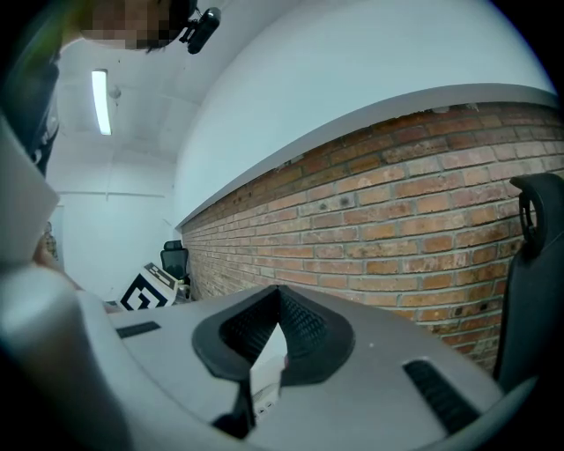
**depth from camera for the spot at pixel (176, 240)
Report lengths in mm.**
Somewhere near 1906 millimetres.

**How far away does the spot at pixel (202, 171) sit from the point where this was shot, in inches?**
It's 40.7 inches away.

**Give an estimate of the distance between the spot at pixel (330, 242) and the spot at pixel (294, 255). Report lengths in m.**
0.177 metres

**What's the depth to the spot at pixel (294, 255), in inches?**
23.1 inches or so.

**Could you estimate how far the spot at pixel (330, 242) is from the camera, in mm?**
Around 482 millimetres.

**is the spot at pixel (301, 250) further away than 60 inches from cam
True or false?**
False.

